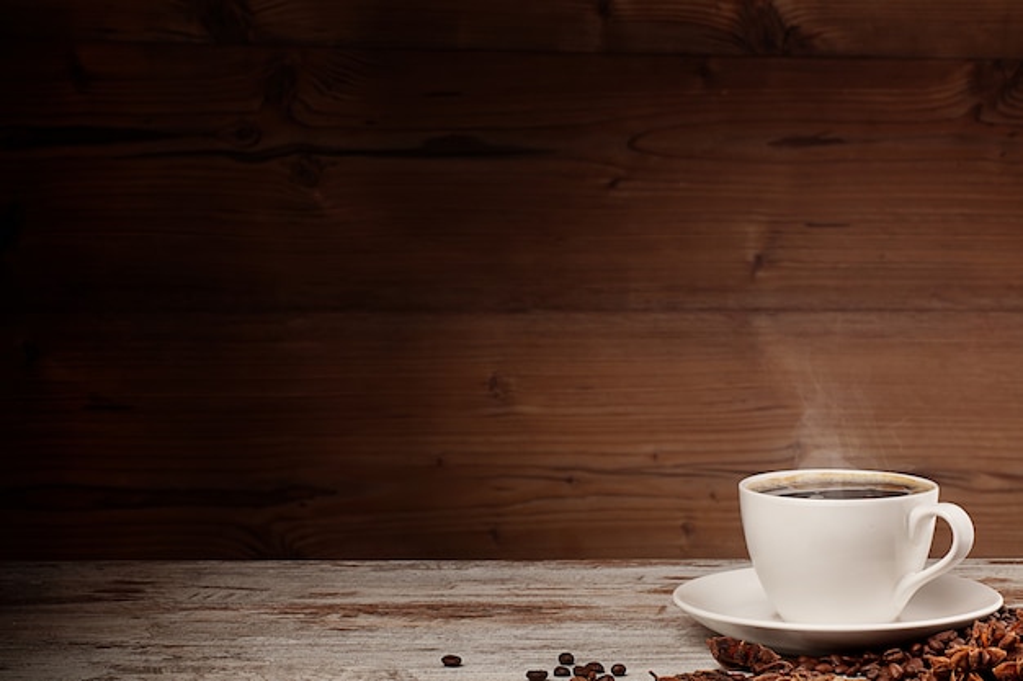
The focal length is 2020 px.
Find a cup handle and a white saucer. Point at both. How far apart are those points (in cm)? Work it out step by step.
Cup handle: pixel (948, 557), depth ~ 94.7 cm
White saucer: pixel (790, 637), depth ~ 93.7 cm
Offset across the image ~ 8.4 cm
Depth offset = 94.7 - 93.7 = 1.0 cm
Total distance = sqrt(offset across the image**2 + depth offset**2) = sqrt(8.4**2 + 1.0**2) = 8.5 cm
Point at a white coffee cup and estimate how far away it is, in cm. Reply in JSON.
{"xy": [845, 541], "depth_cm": 93.8}
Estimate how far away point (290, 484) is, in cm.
128.6
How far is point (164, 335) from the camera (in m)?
1.264
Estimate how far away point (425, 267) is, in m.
1.266
